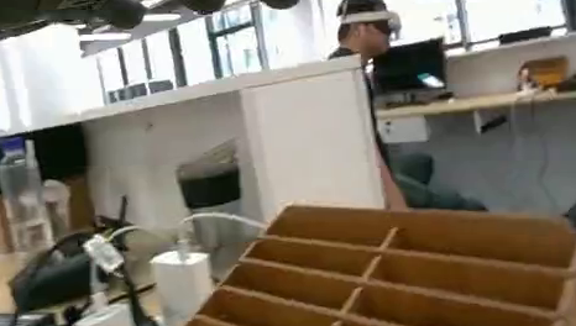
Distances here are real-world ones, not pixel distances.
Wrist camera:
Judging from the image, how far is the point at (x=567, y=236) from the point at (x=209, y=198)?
Roughly 17.3 inches in a straight line.

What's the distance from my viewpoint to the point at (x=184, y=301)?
The depth is 17.6 inches.

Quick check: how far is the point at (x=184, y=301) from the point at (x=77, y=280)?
Close to 9.8 inches.

